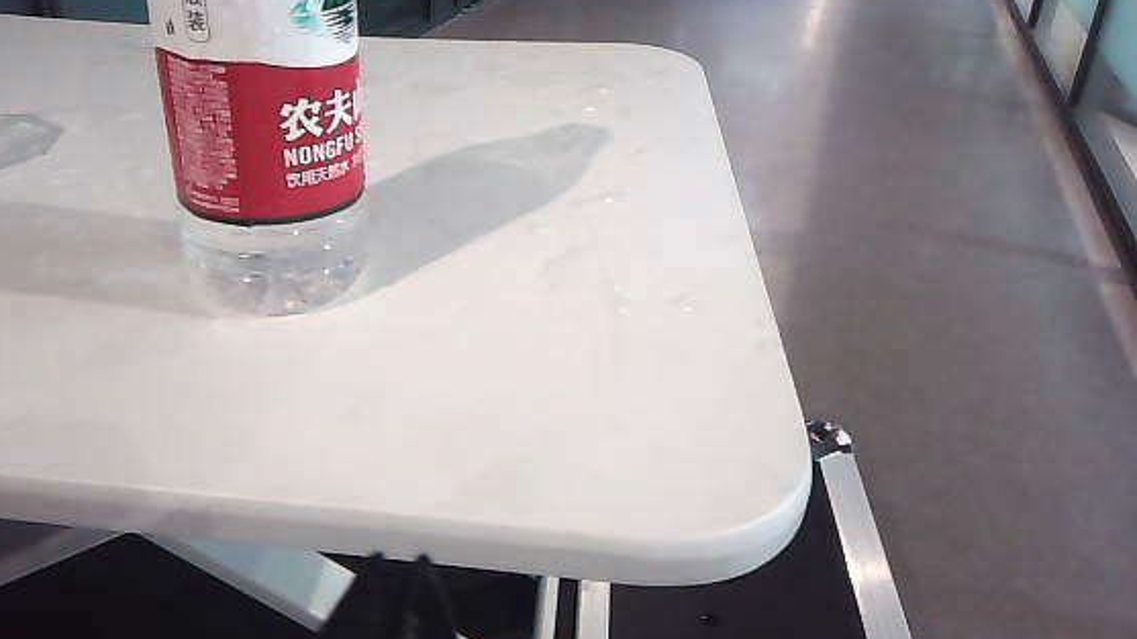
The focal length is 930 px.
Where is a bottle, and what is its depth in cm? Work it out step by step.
Pixel: (254, 52)
Edge pixels: (154, 33), (355, 20)
Size in pixels = √((355 − 154)² + (33 − 20)²) = 201 px
Real size ≈ 6.0 cm
Depth = focal length × real size ÷ size in pixels = 930 × 6.0 ÷ 201 = 27.8 cm
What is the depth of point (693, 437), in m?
0.264
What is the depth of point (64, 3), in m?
2.019
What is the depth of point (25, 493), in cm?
24.1
